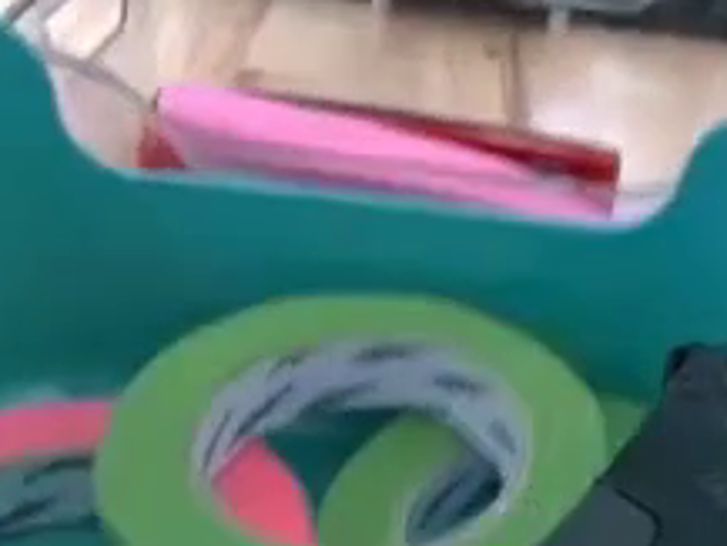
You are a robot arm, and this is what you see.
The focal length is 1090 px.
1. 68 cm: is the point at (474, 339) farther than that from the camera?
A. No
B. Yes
A
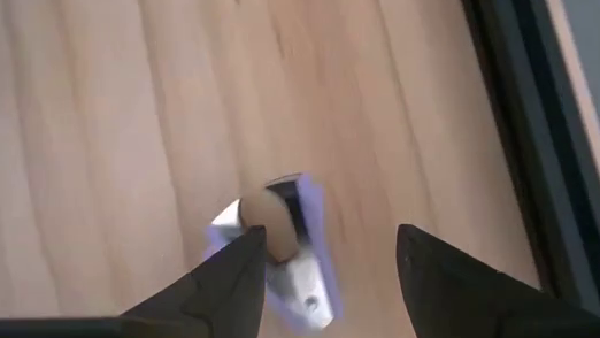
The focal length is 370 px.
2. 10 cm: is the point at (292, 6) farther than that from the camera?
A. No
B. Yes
B
